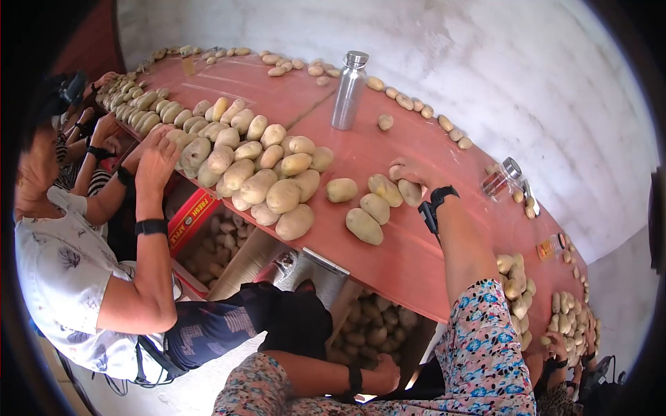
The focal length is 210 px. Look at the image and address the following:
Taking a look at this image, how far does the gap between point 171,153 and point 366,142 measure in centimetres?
52.8

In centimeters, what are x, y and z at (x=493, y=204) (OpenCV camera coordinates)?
(55.0, -6.2, 62.9)

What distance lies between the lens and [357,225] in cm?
43.7

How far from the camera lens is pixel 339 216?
48.5 centimetres

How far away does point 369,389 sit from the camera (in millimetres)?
284

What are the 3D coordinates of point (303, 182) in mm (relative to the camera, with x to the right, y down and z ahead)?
(-76, -80, 431)

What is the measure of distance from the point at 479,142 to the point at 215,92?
3.766ft

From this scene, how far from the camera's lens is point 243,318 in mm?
336

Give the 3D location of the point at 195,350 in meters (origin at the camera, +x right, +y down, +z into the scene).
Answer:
(-0.317, 0.281, 0.322)

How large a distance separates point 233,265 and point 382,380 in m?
0.469

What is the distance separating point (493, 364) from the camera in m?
0.143

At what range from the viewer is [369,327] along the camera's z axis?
644mm

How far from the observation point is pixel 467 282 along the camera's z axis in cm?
25.7

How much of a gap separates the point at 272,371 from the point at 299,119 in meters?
0.655

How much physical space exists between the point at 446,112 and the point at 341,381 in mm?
976

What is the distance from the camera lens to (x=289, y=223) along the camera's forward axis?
39.4 centimetres

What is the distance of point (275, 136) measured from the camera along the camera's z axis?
447 mm

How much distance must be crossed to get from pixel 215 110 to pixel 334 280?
72.2 cm
